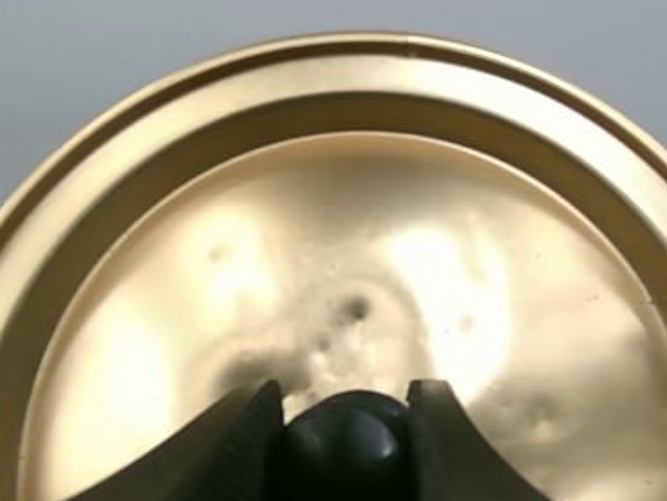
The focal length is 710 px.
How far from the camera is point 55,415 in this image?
0.152 metres

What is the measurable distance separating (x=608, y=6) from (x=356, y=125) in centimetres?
24.4

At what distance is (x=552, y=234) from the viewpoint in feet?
0.480

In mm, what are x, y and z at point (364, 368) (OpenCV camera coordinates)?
(7, 24, 145)

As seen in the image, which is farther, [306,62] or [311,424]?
[306,62]

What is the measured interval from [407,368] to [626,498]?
50 mm

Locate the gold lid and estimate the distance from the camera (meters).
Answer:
(554, 272), 0.145 meters

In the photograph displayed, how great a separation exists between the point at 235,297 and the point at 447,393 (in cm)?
5.4

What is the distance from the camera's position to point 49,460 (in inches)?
5.92

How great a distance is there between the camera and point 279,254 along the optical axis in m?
0.152

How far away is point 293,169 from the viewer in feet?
0.512

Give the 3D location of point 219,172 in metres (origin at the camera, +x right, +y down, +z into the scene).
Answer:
(-0.024, -0.017, 0.157)

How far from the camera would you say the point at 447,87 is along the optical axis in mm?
146

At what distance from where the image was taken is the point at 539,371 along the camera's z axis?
14.1cm

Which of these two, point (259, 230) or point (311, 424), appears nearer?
point (311, 424)

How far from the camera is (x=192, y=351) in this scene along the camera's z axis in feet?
0.493

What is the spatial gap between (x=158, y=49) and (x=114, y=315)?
20.3 cm

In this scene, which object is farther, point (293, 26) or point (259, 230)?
point (293, 26)
